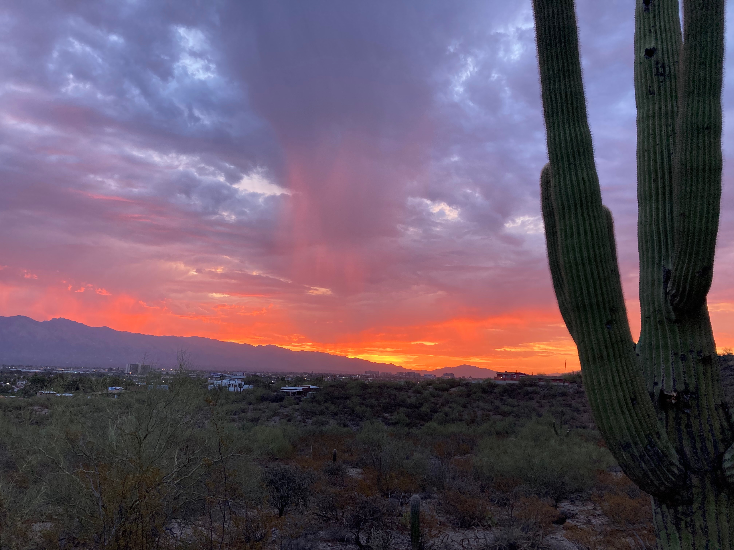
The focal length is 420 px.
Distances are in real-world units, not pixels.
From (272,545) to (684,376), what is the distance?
801 centimetres

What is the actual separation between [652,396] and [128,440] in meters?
8.79

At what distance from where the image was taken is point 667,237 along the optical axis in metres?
3.93

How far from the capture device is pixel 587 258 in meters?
3.62

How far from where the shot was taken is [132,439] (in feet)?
26.2

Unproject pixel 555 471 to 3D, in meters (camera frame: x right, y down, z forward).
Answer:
(5.49, 5.74, 12.33)

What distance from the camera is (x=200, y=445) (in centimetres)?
977

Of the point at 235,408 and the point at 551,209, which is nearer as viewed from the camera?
the point at 551,209

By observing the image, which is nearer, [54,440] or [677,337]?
[677,337]

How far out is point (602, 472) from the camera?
45.4 feet

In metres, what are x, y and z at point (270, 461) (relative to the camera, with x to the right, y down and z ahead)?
(-3.46, 6.65, 15.08)

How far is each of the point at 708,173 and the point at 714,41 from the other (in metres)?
1.32

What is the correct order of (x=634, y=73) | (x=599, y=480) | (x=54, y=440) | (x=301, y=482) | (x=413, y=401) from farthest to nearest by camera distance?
(x=413, y=401) > (x=599, y=480) > (x=301, y=482) > (x=54, y=440) > (x=634, y=73)

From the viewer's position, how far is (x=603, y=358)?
3500 mm

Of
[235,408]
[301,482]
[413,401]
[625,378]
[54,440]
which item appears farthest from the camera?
[413,401]

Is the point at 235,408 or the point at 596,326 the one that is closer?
the point at 596,326

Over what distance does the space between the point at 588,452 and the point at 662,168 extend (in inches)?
575

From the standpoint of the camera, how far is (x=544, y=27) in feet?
13.9

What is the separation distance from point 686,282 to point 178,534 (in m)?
9.33

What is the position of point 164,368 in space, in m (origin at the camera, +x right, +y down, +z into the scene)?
(-6.56, 3.03, 13.70)

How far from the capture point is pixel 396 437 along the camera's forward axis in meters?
18.6

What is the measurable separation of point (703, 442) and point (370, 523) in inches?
288

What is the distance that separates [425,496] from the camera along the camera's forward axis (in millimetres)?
11906
